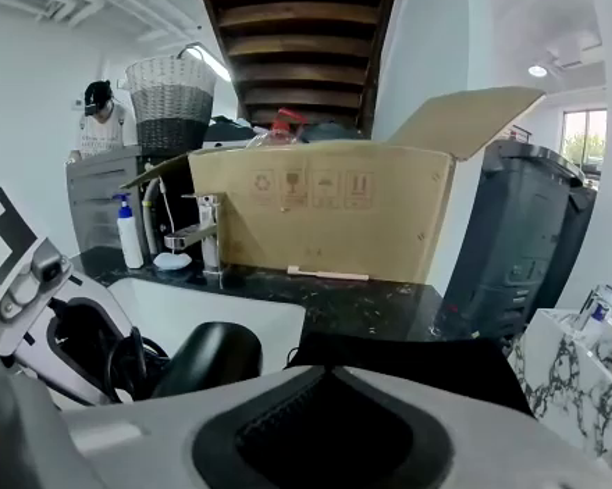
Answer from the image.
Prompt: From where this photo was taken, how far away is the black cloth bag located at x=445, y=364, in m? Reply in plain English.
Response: The black cloth bag located at x=445, y=364 has a depth from the camera of 0.214 m.

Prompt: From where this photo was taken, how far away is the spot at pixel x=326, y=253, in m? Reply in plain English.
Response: From the lens, the spot at pixel x=326, y=253 is about 0.437 m away.

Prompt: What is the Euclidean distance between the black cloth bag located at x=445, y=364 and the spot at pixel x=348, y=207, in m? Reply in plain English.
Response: The real-world distance between the black cloth bag located at x=445, y=364 and the spot at pixel x=348, y=207 is approximately 0.303 m.

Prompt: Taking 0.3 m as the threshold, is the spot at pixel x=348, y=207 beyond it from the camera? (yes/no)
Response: yes

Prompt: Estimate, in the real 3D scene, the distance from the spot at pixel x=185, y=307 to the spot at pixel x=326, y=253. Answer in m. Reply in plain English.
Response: A straight line from the spot at pixel x=185, y=307 to the spot at pixel x=326, y=253 would be 0.320 m long.

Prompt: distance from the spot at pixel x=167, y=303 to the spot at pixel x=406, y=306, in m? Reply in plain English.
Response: The distance separating the spot at pixel x=167, y=303 and the spot at pixel x=406, y=306 is roughly 0.497 m.

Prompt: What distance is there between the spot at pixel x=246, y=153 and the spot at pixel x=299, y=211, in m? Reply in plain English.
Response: The real-world distance between the spot at pixel x=246, y=153 and the spot at pixel x=299, y=211 is approximately 0.147 m.

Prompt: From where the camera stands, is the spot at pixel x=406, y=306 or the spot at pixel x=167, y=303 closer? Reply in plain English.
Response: Checking the spot at pixel x=406, y=306 against the spot at pixel x=167, y=303, the one with less depth is the spot at pixel x=406, y=306.

